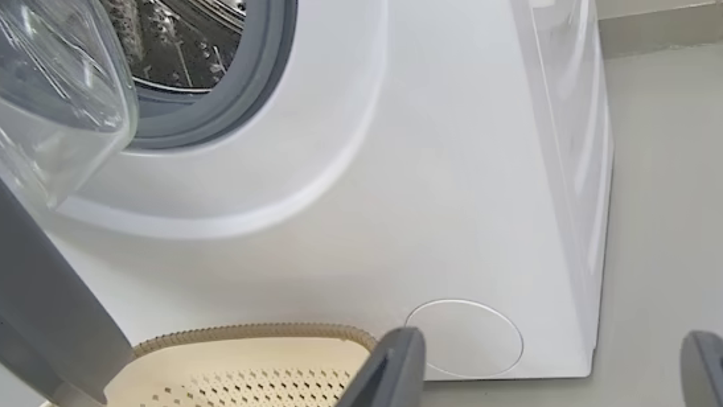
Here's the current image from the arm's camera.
Can you tell me which is farther away, point (541, 91) or point (632, 258)?
1) point (541, 91) 2) point (632, 258)
Answer: 2
Give me the depth of point (572, 227).
1) 0.483 m 2) 0.826 m
Answer: 1
What's the length of the vector from point (147, 245) to point (632, 258)?
1) 1.285 m 2) 2.132 m 3) 0.775 m 4) 0.467 m
Answer: 4
By how much does the camera's distance to point (685, 32) exceed its distance to point (147, 245)?
1) 0.721 m 2) 0.398 m
Answer: 2
From the camera's point of view, is point (668, 238) or point (521, 188) farther away?
1) point (521, 188) 2) point (668, 238)
Answer: 2
From point (668, 238), how far is point (685, 32)?
1) 1.706 m 2) 1.141 m 3) 0.763 m 4) 0.510 m
Answer: 4
